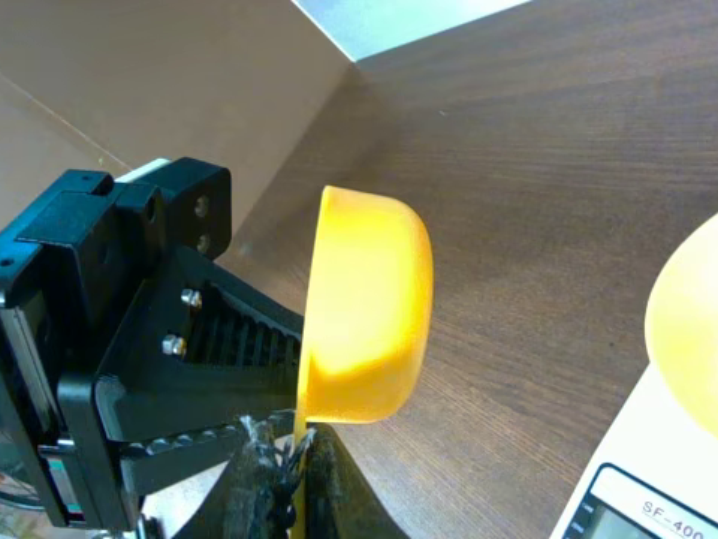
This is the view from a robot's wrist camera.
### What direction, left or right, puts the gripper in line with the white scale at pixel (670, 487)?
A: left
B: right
B

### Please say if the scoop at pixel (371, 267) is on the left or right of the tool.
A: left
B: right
B

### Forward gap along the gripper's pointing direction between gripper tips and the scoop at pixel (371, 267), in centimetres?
1.7 cm

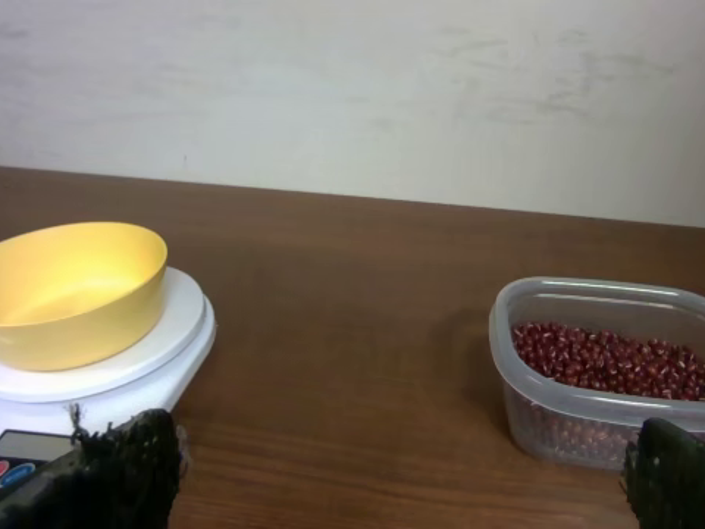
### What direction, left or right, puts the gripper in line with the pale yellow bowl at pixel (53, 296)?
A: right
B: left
B

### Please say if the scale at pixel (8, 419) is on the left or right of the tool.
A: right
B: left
B

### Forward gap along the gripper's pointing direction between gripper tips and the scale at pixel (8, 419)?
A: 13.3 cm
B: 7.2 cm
A

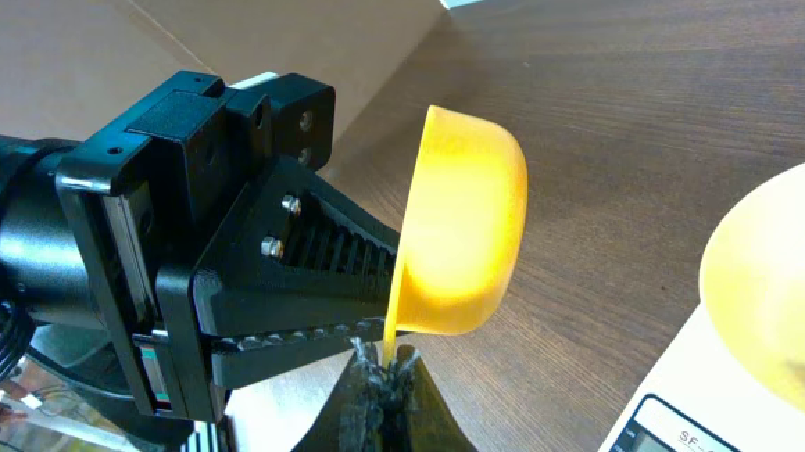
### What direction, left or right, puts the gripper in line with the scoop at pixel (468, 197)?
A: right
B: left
A

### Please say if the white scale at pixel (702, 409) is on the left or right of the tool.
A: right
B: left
A

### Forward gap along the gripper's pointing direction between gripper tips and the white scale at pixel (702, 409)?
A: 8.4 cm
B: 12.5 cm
A

